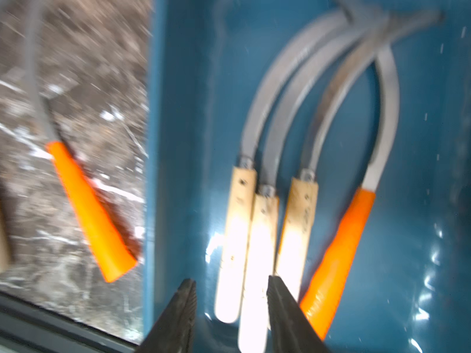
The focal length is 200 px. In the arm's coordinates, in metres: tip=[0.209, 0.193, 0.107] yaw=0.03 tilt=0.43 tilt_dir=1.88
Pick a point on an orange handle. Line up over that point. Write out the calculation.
Orange handle: at (319, 303)
Going straight down, the gripper lands at: (243, 234)
Error right in the image ≈ 0.066 m
Error up in the image ≈ -0.055 m
Image right, in the arm's axes = (cos(yaw), sin(yaw)) = (cos(0.03), sin(0.03)) = (1.000, 0.030)
Image up, in the arm's axes = (-sin(yaw), cos(yaw)) = (-0.030, 1.000)
Move = error right × image right + error up × image up = 0.066 × (1.000, 0.030) + (-0.055) × (-0.030, 1.000) = (0.068, -0.053) m
Target = tip + move = (0.209, 0.193) + (0.068, -0.053) = (0.277, 0.140) m
Distance to move = √(0.068² + (-0.053)²) = 0.086 m
Lined up to begin with (within 0.02 m)? 0.086 ≥ 0.02, so no
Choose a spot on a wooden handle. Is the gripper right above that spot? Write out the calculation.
Wooden handle: at (302, 200)
Going straight down, the gripper lands at: (243, 234)
Error right in the image ≈ 0.047 m
Error up in the image ≈ 0.030 m
Image right, in the arm's axes = (cos(yaw), sin(yaw)) = (cos(0.03), sin(0.03)) = (1.000, 0.030)
Image up, in the arm's axes = (-sin(yaw), cos(yaw)) = (-0.030, 1.000)
Move = error right × image right + error up × image up = 0.047 × (1.000, 0.030) + 0.030 × (-0.030, 1.000) = (0.046, 0.031) m
Target = tip + move = (0.209, 0.193) + (0.046, 0.031) = (0.255, 0.224) m
Distance to move = √(0.046² + 0.031²) = 0.055 m
Lined up (within 0.02 m)? 0.055 ≥ 0.02, so no
